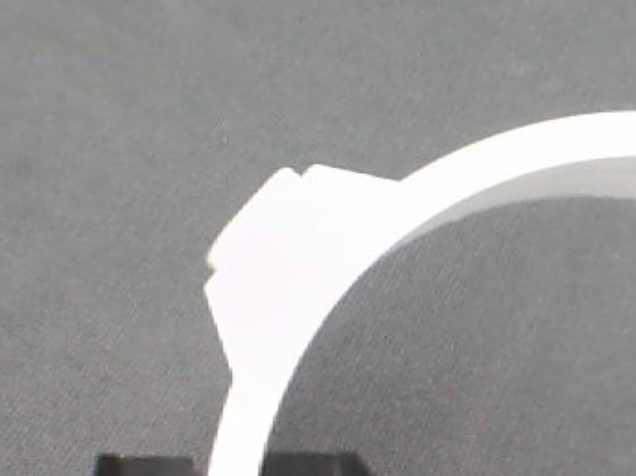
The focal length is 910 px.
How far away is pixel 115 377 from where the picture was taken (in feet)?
1.140

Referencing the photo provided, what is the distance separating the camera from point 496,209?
41.8 centimetres

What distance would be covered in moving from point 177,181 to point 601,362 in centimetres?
19.2

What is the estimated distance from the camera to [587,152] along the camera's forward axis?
0.401ft

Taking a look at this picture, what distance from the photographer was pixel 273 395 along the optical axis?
0.110m

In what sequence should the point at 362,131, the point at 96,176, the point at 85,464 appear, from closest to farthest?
1. the point at 85,464
2. the point at 96,176
3. the point at 362,131

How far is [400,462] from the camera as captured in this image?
347 mm

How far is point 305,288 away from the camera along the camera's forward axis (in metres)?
0.122

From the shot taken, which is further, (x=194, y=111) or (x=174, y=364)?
(x=194, y=111)

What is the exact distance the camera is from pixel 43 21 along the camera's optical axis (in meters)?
0.441

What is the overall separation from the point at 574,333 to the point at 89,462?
203 mm

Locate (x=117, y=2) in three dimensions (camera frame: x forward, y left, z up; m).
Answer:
(0.455, 0.100, 0.117)

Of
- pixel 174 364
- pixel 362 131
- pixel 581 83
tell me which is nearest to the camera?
pixel 174 364

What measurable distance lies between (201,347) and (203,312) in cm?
1.6

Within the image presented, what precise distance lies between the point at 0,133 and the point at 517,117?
9.47 inches

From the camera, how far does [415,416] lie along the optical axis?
358 millimetres

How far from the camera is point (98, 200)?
39.0cm

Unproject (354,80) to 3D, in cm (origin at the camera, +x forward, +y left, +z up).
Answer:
(44.9, -1.7, 7.6)

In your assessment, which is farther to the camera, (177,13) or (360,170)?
(177,13)

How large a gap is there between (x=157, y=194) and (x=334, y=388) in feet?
0.380

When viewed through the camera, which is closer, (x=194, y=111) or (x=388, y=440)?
(x=388, y=440)

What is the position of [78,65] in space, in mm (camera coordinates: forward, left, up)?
(429, 114, 82)

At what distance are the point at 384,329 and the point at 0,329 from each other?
0.154 metres
